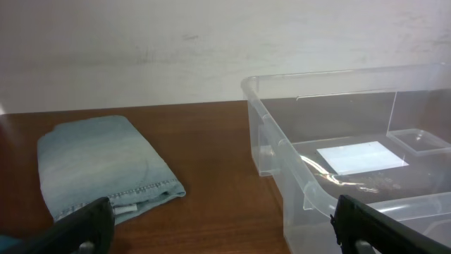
**Question:** How far is the container at (349, 127) from me, looking through this camera?
[A] 93 cm [B] 20 cm [C] 43 cm
**Answer:** C

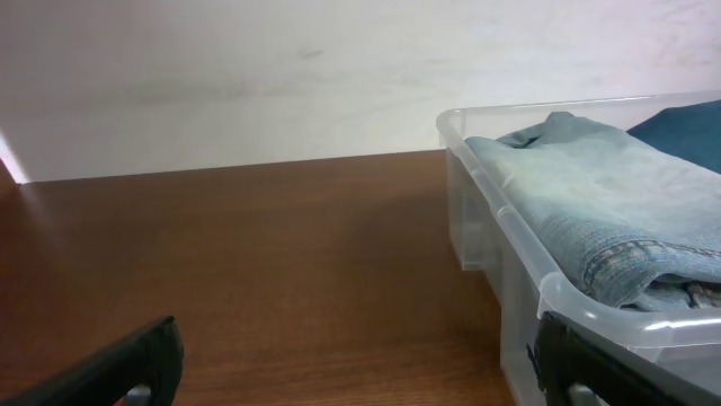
**Question:** How far is the blue garment at (616, 203) from me, looking through this camera?
[A] 21 cm [B] 6 cm [C] 11 cm
**Answer:** A

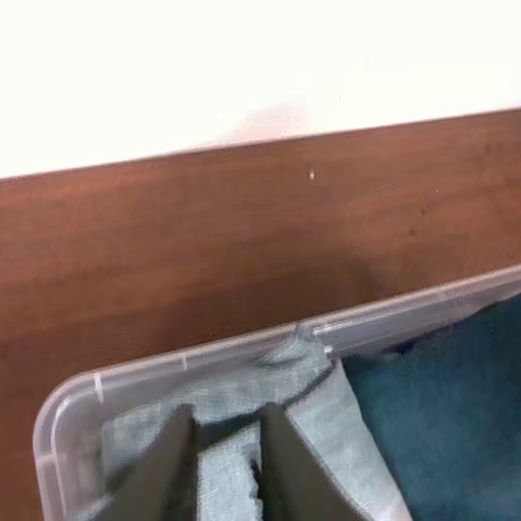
**Question:** How far is the blue garment at (513, 442) from me, looking through this camera?
[A] 44 cm [B] 26 cm
**Answer:** B

